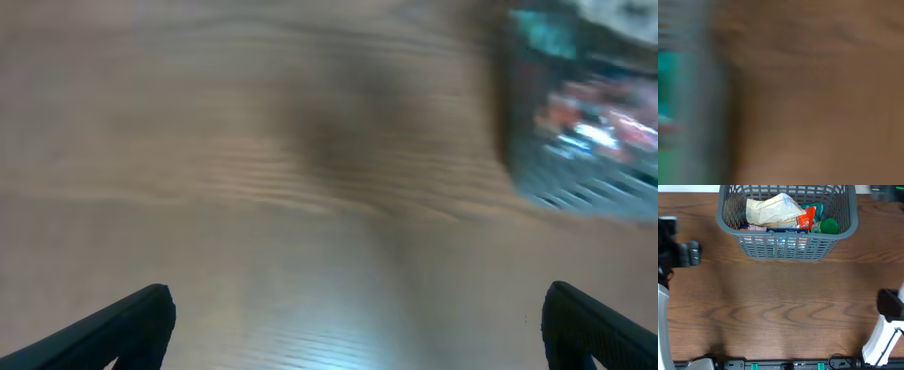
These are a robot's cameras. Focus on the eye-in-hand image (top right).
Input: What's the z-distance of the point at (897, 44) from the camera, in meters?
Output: 0.500 meters
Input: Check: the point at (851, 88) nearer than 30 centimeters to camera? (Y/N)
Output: N
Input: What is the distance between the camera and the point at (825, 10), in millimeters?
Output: 527 millimeters
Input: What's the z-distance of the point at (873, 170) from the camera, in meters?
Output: 0.461 meters
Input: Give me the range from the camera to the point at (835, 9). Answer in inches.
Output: 20.7 inches
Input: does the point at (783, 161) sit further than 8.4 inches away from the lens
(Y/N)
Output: Y
